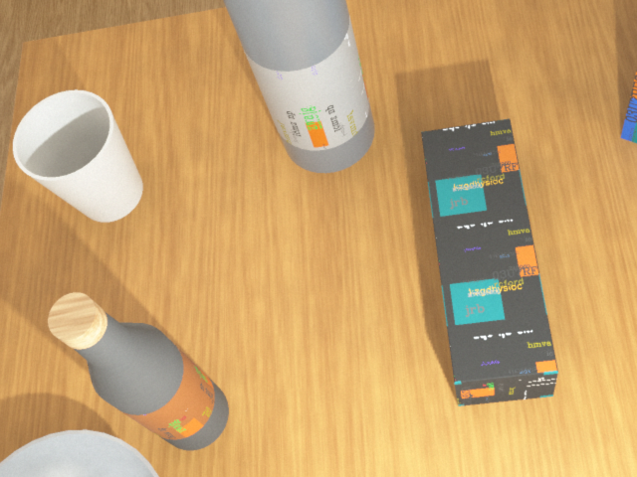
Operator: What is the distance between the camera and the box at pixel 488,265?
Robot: 647 millimeters
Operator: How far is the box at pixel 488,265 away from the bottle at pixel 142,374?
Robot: 268 millimeters
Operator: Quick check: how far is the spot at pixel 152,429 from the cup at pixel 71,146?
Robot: 300 millimeters
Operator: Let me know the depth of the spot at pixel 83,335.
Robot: 500 millimeters
